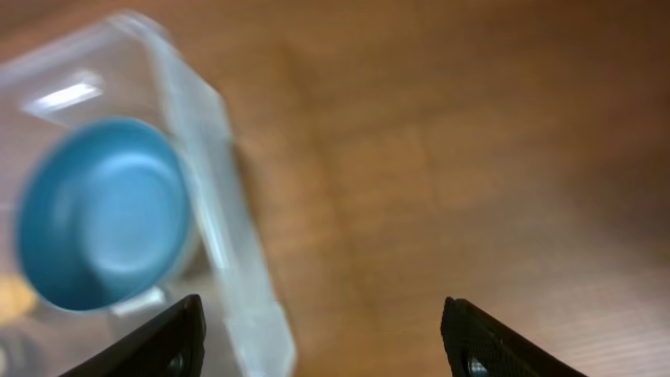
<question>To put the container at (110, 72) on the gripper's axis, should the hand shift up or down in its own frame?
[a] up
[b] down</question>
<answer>a</answer>
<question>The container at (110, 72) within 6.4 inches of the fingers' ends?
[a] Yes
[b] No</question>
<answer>b</answer>
